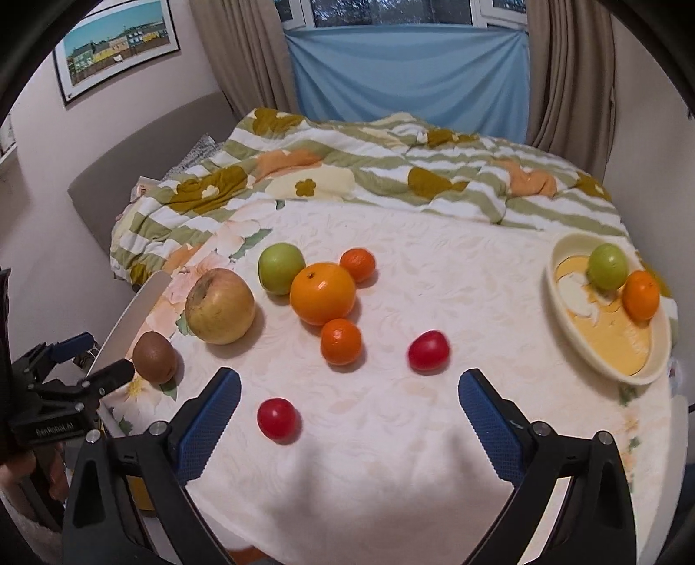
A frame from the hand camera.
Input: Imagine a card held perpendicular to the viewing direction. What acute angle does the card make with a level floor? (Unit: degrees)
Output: about 42 deg
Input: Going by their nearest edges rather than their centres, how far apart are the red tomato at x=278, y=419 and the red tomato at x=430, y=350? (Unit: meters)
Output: about 0.094 metres
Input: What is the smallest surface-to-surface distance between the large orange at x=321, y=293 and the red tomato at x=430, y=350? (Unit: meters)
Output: about 0.058 metres
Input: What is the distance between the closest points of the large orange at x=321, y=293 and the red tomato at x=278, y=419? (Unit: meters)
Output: about 0.067 metres
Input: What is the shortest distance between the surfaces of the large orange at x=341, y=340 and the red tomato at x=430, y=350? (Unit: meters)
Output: about 0.037 metres
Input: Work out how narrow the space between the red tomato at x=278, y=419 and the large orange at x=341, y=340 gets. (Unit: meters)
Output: about 0.045 metres
